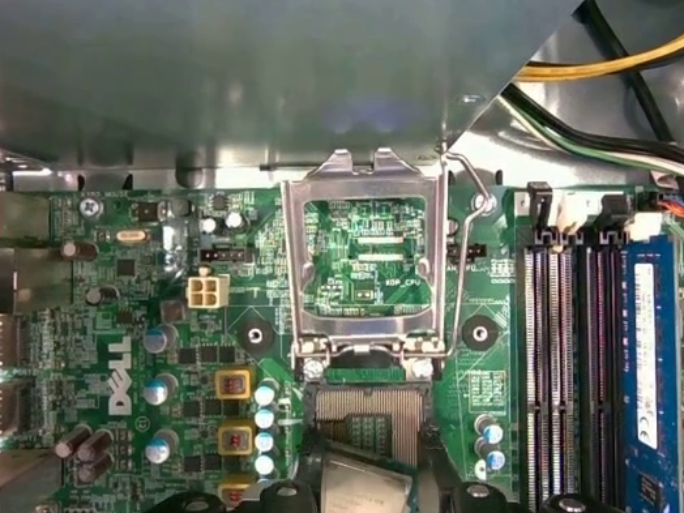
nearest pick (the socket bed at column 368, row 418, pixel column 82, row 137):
Pixel column 82, row 137
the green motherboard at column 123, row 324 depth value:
6.9 inches
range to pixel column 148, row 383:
6.5 inches
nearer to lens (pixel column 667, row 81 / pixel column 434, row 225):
Pixel column 434, row 225
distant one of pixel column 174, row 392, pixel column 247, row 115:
Pixel column 174, row 392
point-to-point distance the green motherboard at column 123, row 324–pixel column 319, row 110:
4.2 inches
